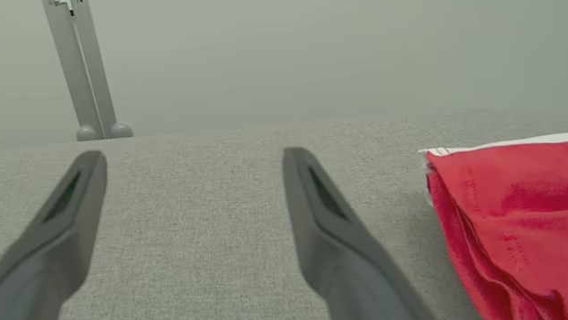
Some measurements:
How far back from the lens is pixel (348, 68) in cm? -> 77.5 centimetres
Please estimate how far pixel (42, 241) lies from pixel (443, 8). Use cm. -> 76.6 centimetres
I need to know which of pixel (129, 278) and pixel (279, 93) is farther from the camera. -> pixel (279, 93)
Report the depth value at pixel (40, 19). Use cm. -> 66.7 centimetres
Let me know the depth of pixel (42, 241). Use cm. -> 7.6 centimetres
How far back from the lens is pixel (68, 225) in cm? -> 8.0 centimetres
